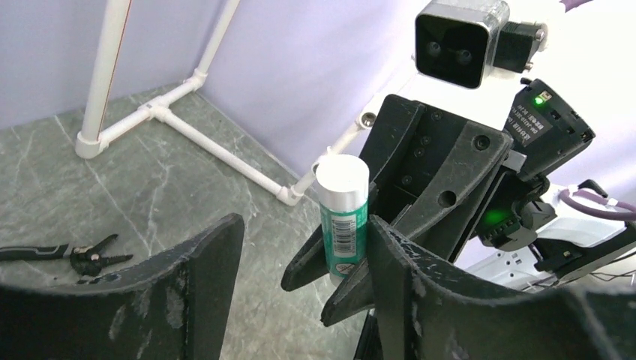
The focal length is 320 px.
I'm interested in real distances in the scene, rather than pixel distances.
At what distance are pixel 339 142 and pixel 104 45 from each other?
0.409 metres

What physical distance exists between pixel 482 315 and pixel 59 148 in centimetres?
68.6

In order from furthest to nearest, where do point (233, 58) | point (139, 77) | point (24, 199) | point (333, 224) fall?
point (233, 58), point (139, 77), point (24, 199), point (333, 224)

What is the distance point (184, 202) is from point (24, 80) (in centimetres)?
30.3

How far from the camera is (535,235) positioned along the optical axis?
28.1 cm

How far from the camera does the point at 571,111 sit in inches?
8.27

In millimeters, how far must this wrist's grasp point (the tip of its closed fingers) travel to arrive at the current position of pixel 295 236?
579

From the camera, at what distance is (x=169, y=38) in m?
0.700

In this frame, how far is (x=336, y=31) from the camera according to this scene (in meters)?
0.707

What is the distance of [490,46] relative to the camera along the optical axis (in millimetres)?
164

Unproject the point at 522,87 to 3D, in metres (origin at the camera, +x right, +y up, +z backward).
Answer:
(0.150, 0.069, -0.234)

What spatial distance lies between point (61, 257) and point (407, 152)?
0.493 metres

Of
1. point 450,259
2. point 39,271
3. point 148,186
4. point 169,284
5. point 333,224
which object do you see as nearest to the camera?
point 169,284

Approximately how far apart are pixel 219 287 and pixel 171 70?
80.7 centimetres

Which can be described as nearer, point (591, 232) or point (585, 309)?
point (585, 309)

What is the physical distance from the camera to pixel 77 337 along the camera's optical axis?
0.050m

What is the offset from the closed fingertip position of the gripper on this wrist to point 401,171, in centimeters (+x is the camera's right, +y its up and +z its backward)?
(5.7, 2.4, -4.7)

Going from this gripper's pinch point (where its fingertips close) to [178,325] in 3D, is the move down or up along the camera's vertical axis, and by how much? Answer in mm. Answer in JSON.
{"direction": "down", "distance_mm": 18}

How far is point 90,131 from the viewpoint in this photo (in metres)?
0.518

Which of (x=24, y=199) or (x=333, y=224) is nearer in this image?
(x=333, y=224)

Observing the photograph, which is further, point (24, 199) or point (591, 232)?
point (24, 199)

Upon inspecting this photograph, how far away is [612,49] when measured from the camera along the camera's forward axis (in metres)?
0.597

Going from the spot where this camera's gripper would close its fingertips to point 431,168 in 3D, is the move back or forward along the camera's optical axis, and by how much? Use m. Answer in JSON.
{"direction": "forward", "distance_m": 0.037}

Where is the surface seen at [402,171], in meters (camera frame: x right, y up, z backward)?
(0.052, 0.006, -0.196)

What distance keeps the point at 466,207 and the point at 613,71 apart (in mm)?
694

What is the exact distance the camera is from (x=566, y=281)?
0.453 metres

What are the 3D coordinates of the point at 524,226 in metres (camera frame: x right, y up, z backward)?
(0.178, -0.038, -0.275)
